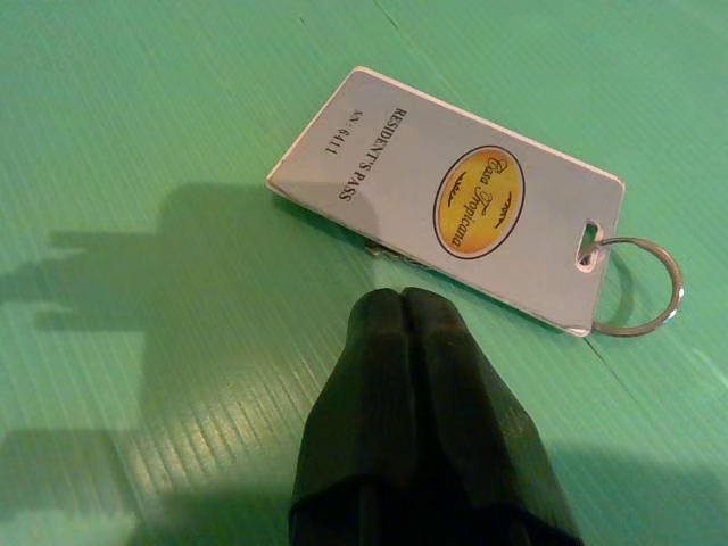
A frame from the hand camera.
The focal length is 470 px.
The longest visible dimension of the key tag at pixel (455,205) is 101 millimeters.
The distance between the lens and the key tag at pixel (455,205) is 112 millimeters.
